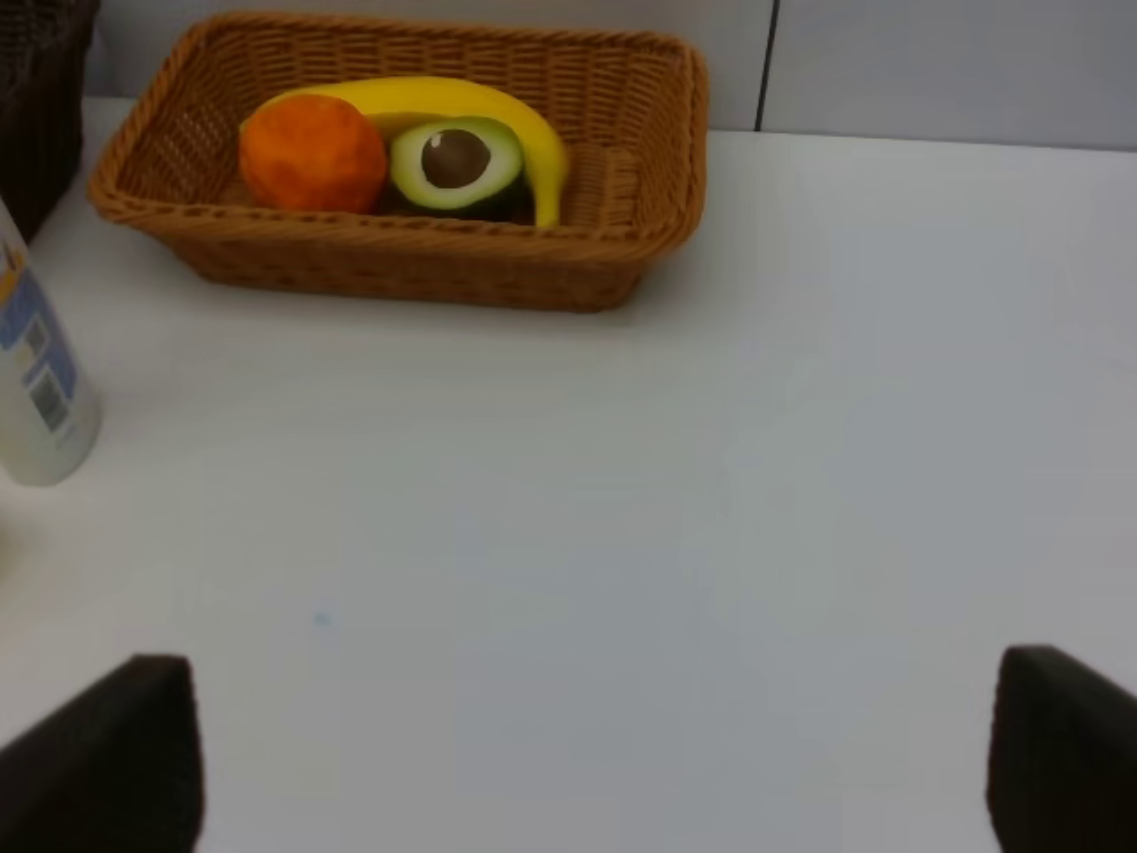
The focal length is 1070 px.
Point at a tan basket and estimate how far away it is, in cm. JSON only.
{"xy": [622, 96], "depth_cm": 63.4}
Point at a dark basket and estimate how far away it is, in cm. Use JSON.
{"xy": [45, 34], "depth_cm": 56.4}
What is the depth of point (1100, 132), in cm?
66.1
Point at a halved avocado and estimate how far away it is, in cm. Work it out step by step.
Pixel: (455, 167)
Endpoints: (391, 168), (523, 168)
Span in pixels = 523 - 391 = 132 px
Real span ≈ 7.2 cm
Depth = focal length × real span / span in pixels = 1070 × 7.2 / 132 = 58.4 cm
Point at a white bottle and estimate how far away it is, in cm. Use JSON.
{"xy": [48, 409], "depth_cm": 46.2}
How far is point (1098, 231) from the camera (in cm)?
61.2
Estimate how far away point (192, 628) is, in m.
0.432
